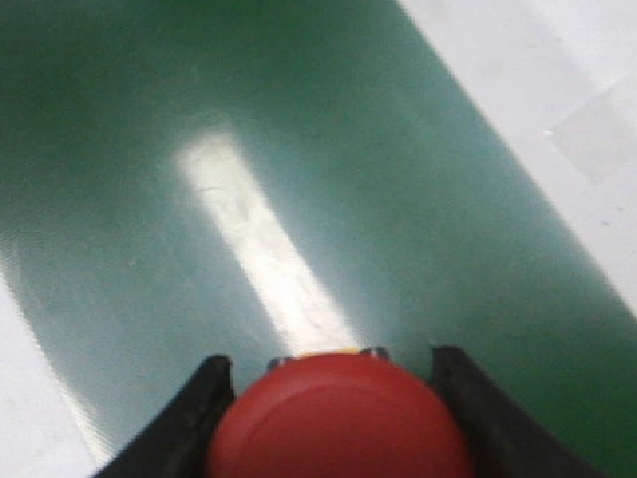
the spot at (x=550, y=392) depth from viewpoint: 18 cm
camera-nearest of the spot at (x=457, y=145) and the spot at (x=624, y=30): The spot at (x=457, y=145)
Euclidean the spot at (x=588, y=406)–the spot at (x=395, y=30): 13 cm
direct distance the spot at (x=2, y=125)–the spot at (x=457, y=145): 14 cm
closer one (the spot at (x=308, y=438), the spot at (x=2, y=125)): The spot at (x=308, y=438)
